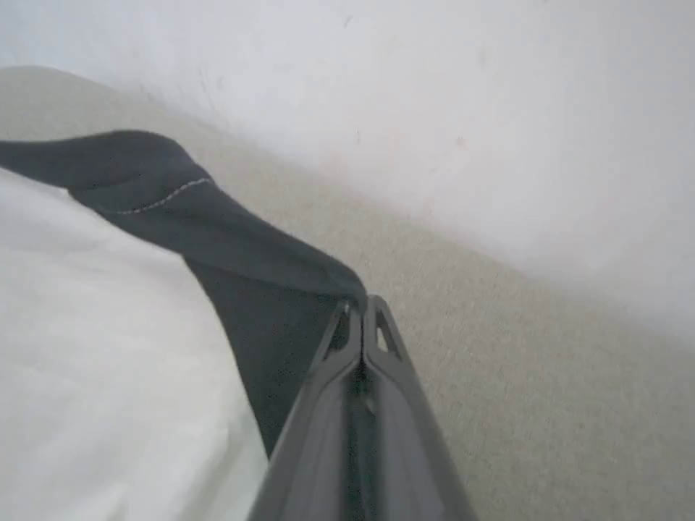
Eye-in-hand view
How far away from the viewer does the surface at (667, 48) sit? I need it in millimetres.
I'd estimate 253 mm.
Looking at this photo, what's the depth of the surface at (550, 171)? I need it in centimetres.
37.0 cm.
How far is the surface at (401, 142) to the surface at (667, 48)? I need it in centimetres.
They're about 25.8 cm apart.
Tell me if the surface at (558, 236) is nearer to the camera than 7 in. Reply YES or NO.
NO
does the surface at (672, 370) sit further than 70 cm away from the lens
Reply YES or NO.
NO
